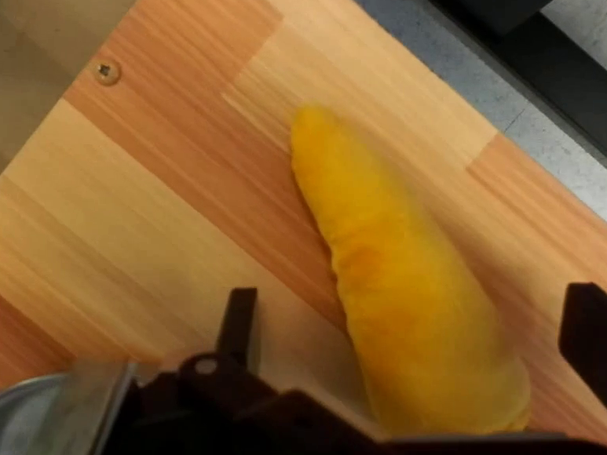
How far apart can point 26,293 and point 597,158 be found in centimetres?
71.4

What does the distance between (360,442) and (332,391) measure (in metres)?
0.103

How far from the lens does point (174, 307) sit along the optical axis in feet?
0.593

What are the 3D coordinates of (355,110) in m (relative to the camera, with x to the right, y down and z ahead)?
(0.015, -0.035, 0.171)

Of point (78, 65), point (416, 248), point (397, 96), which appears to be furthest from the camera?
point (78, 65)

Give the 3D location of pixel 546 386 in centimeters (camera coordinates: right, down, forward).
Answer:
(7.6, 5.0, 17.6)

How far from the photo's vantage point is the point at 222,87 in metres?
0.174

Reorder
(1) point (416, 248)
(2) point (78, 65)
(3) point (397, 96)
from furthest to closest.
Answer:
(2) point (78, 65) → (3) point (397, 96) → (1) point (416, 248)

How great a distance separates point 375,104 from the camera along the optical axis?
0.171m

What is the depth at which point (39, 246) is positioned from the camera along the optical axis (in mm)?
181

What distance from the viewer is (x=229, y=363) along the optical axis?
11.3cm

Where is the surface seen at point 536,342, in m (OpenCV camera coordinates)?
(0.072, 0.036, 0.175)

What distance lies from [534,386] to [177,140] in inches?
5.26

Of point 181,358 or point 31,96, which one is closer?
point 181,358

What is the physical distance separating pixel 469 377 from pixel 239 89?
4.10 inches

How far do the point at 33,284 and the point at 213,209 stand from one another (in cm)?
6.2

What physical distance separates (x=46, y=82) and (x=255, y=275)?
0.165m

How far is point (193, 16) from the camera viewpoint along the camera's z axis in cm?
17.2

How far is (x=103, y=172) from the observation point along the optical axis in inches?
7.01

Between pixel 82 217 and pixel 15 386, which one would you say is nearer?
pixel 15 386

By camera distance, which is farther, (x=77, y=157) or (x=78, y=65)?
(x=78, y=65)

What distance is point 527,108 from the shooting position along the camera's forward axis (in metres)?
0.724

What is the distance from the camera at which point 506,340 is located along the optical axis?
0.145 m
